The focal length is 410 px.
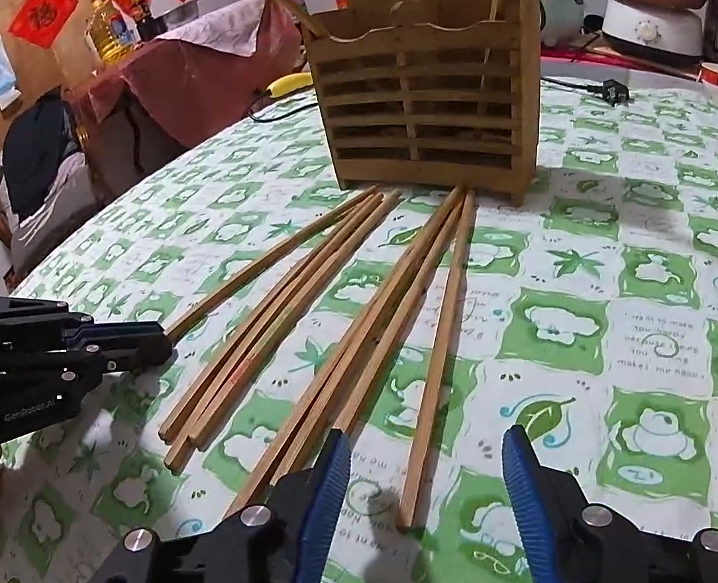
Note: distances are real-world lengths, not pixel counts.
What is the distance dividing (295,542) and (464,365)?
0.107 metres

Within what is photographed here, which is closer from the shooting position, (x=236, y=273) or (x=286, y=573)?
(x=286, y=573)

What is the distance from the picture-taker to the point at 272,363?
0.610 feet

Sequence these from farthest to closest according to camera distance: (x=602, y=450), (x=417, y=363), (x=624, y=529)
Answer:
(x=417, y=363) → (x=602, y=450) → (x=624, y=529)

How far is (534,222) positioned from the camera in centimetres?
22.1

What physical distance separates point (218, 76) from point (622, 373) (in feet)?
6.082

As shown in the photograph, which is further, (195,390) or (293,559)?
(195,390)

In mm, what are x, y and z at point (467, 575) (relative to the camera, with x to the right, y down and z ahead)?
(29, 84, 96)

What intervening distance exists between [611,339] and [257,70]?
6.507 feet

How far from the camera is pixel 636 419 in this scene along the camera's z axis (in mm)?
117

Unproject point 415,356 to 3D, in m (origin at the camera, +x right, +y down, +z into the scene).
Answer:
(0.024, 0.027, 0.169)

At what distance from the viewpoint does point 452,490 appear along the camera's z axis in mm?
120

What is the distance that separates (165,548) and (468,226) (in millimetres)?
212

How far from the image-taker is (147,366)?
0.676 feet

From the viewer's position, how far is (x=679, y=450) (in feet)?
0.332

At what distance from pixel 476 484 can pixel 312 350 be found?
0.096 m

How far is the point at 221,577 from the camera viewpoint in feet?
0.185

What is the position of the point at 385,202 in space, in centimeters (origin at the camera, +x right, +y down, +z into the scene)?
(1.6, -6.0, 26.8)

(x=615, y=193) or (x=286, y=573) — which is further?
(x=615, y=193)

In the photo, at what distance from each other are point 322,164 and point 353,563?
1.056 feet

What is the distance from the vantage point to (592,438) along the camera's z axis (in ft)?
0.386

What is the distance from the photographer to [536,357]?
0.151 metres

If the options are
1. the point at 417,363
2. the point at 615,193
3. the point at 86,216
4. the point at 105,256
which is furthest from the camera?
the point at 86,216
